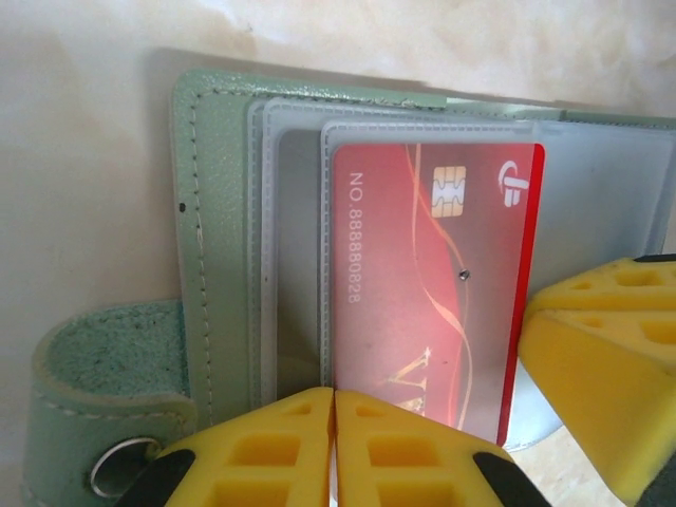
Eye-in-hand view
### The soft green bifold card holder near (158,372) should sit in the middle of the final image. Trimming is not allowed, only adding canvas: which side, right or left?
left

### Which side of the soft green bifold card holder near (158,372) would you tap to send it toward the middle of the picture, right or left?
left

